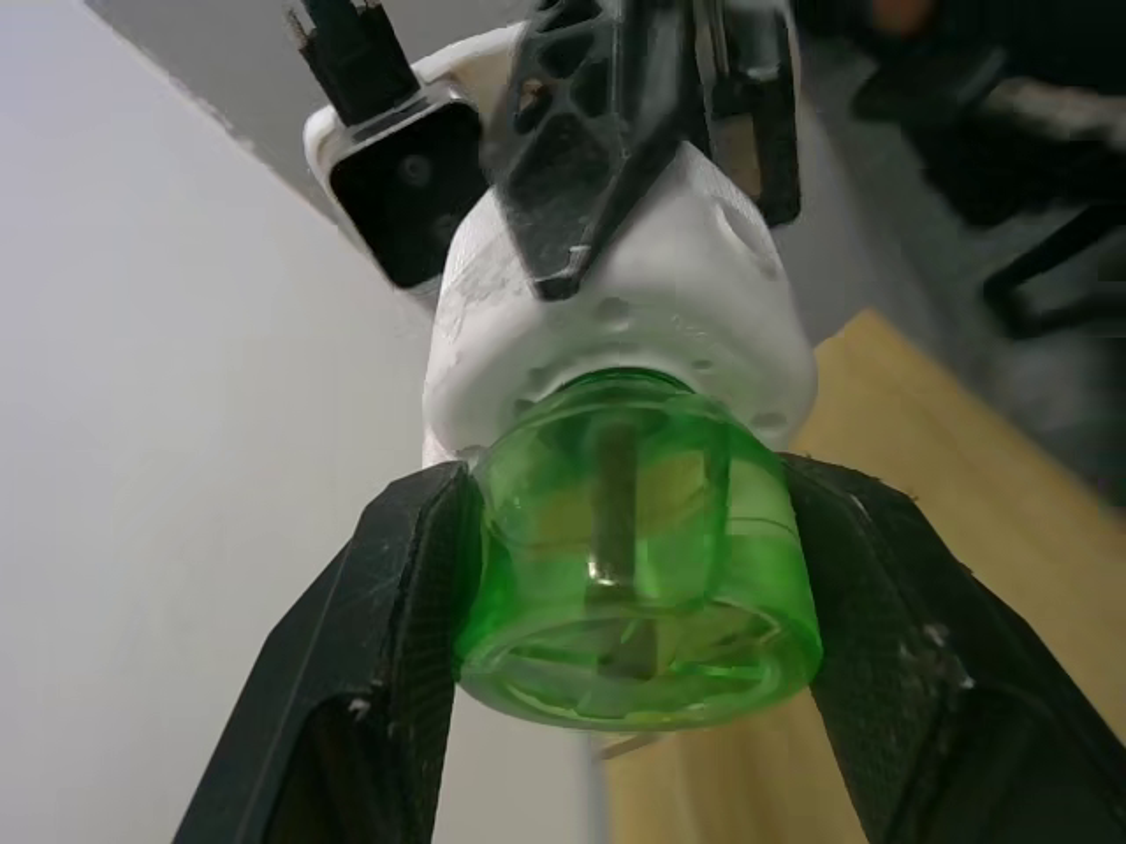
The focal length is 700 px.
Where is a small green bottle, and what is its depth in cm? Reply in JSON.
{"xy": [643, 602], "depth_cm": 6.8}
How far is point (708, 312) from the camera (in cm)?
8.9
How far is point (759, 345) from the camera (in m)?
0.095
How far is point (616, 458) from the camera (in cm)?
7.6
